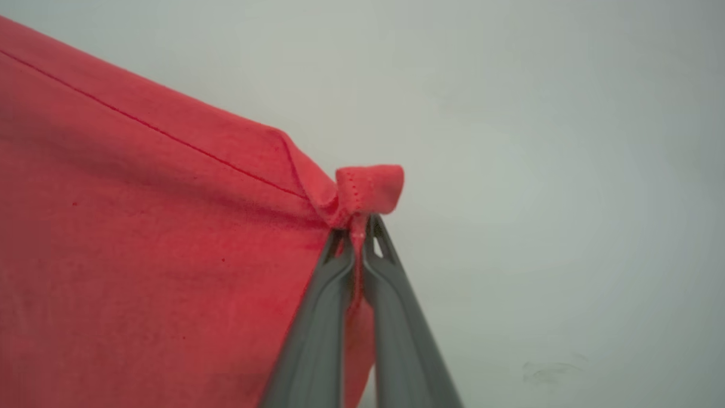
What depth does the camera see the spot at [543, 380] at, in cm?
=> About 45.1cm.
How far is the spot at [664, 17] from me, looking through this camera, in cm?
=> About 26.9cm.
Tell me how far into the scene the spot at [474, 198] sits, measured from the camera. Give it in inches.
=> About 14.8in.
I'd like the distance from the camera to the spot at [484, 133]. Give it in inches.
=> About 13.6in.
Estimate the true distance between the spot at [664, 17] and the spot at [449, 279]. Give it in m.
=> About 0.365m.
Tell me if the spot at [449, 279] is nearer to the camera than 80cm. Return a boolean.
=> True
